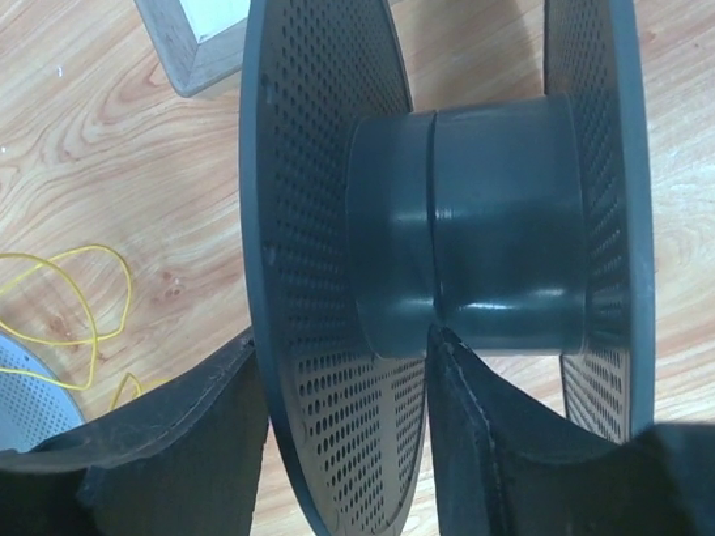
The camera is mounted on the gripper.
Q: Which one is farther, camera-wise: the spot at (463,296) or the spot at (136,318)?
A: That would be the spot at (136,318).
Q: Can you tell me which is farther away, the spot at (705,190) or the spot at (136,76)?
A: The spot at (136,76) sits farther back.
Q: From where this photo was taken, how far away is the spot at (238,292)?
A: It's roughly 32.4 centimetres from the lens.
